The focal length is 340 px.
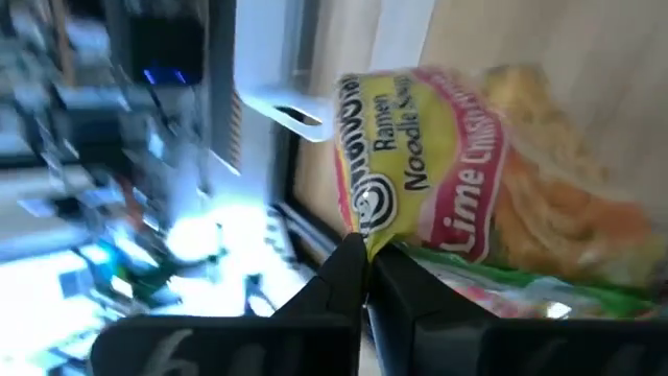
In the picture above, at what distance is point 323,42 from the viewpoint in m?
0.325

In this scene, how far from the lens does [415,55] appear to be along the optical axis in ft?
0.831

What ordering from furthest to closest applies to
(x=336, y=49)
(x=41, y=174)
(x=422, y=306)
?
(x=41, y=174) → (x=336, y=49) → (x=422, y=306)

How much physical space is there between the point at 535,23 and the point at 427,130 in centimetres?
14.4

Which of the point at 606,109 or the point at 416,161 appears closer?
the point at 416,161

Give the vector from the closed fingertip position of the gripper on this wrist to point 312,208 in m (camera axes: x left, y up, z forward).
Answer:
(0.037, 0.000, 0.270)

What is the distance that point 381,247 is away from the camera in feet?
0.302

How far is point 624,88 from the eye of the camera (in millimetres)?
170

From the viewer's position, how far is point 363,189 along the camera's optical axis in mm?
99

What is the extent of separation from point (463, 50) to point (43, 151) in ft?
12.241

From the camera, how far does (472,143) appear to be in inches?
4.28

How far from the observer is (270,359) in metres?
0.036

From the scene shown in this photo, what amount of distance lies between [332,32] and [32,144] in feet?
11.650

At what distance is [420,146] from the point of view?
0.106 m

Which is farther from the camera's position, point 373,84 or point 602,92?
point 602,92

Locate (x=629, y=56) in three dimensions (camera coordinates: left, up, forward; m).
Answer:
(-0.146, 0.067, 0.167)

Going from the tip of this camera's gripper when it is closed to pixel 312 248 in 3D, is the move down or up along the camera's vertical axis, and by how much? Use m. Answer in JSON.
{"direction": "down", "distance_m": 0.045}

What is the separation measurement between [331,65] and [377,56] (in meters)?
0.056

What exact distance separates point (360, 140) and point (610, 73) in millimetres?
156

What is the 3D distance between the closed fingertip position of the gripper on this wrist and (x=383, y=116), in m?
0.044

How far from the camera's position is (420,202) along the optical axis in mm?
98

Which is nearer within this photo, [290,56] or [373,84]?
[373,84]

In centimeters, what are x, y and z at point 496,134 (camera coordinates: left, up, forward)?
(-5.3, 1.9, 11.1)

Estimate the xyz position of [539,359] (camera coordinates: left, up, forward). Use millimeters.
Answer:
(-22, -18, 36)

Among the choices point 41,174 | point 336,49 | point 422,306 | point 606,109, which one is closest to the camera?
point 422,306

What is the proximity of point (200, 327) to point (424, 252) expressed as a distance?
7.6 centimetres

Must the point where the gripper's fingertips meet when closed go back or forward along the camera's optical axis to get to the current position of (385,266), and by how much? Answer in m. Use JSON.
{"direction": "back", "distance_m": 0.029}
